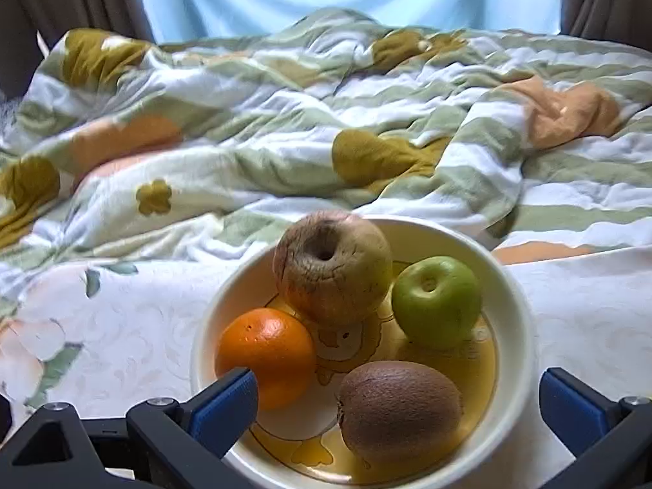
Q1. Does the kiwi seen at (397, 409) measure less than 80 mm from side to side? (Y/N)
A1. Y

